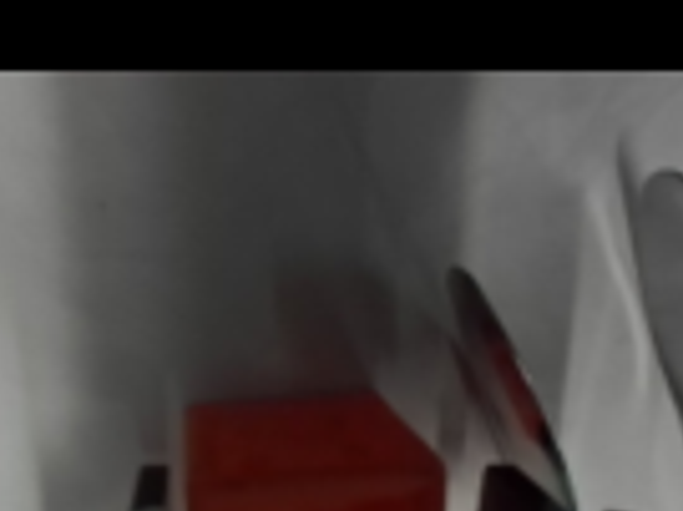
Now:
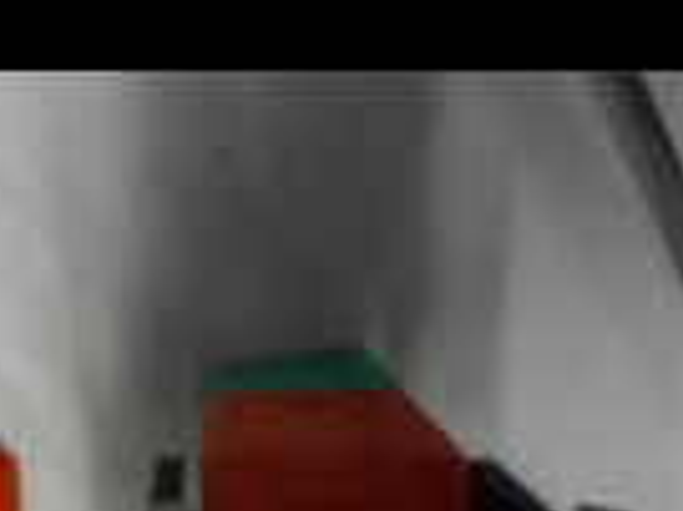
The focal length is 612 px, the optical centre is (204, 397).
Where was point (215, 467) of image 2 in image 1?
moved
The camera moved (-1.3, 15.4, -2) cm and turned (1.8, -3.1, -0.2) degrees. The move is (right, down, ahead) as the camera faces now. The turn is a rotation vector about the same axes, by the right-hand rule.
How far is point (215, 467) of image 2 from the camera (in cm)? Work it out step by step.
In image 1: it moved, so can't triangulate
Depth ≈ 13.2 cm
